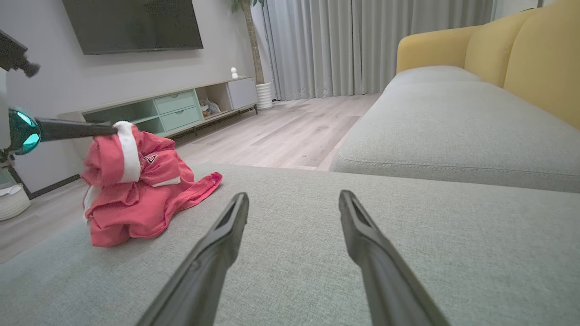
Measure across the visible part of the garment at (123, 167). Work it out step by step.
Actual size ≈ 13.9 cm
Edge pixels: (99, 136), (168, 224)
Size in the image = √((168 − 99)² + (224 − 136)²) = 112 px
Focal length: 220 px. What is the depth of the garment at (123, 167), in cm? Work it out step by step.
Distance from the camera = focal length × actual size / size in the image = 220 × 13.9 / 112 = 27.3 cm
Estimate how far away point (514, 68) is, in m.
0.974
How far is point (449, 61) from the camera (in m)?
2.079
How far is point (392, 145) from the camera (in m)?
0.515
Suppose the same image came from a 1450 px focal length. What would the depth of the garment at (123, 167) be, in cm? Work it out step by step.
Distance from the camera = focal length × actual size / size in the image = 1450 × 13.9 / 112 = 180.0 cm
